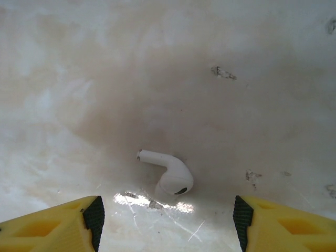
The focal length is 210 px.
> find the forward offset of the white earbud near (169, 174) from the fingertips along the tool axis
0.8 in along the approach axis.
